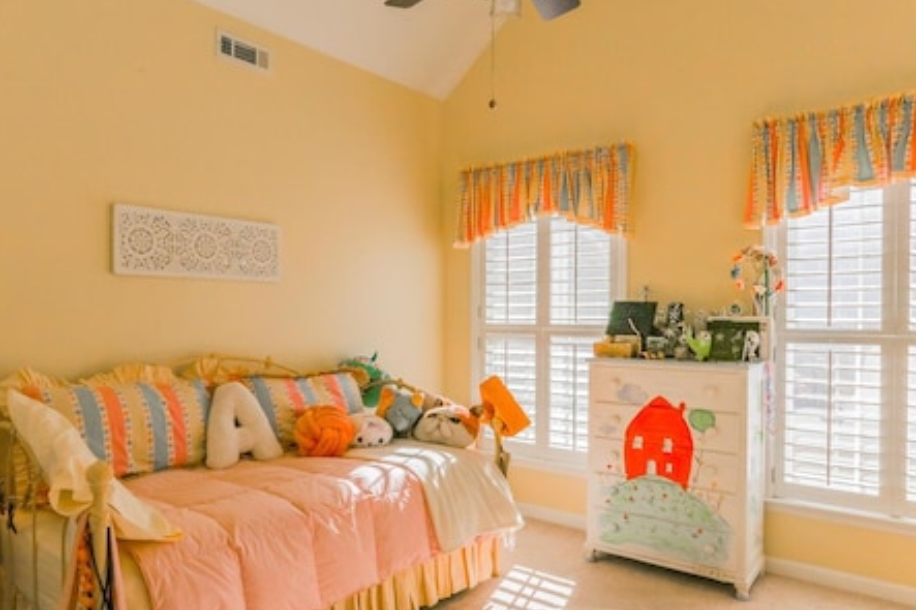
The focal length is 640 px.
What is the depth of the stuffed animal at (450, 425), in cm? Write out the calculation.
Endpoints: (416, 423), (478, 434)
Physical span ~ 32.0 cm
Span in the image = sqrt((478 - 416)**2 + (434 - 423)**2) = 63 px
Distance from the camera = focal length * physical span / span in the image = 640 * 32.0 / 63 = 325.1 cm
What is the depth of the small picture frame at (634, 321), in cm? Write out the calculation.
Endpoints: (605, 329), (656, 329)
Physical span ~ 28.4 cm
Span in the image = 656 - 605 = 51 px
Distance from the camera = focal length * physical span / span in the image = 640 * 28.4 / 51 = 356.4 cm
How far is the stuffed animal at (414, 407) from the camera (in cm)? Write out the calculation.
Endpoints: (384, 385), (440, 406)
Physical span ~ 31.3 cm
Span in the image = sqrt((440 - 384)**2 + (406 - 385)**2) = 60 px
Distance from the camera = focal length * physical span / span in the image = 640 * 31.3 / 60 = 333.9 cm
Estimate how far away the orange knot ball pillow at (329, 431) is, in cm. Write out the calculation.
Endpoints: (293, 430), (357, 430)
Physical span ~ 30.0 cm
Span in the image = 357 - 293 = 64 px
Distance from the camera = focal length * physical span / span in the image = 640 * 30.0 / 64 = 300.0 cm
